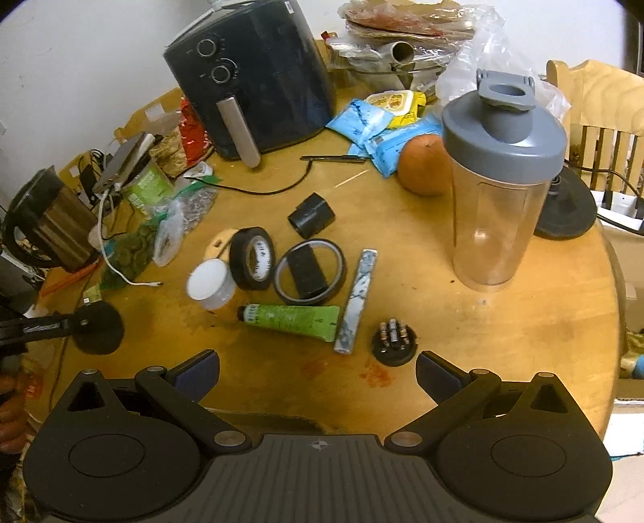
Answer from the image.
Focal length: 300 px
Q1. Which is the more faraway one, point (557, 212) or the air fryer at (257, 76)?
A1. the air fryer at (257, 76)

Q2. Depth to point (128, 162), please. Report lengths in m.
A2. 0.417 metres

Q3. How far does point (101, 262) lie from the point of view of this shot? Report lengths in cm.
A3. 49.6 centimetres

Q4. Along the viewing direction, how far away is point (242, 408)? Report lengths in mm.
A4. 284 millimetres

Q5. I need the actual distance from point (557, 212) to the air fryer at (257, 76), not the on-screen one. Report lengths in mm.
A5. 482 millimetres

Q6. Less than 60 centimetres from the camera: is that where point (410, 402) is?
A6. yes

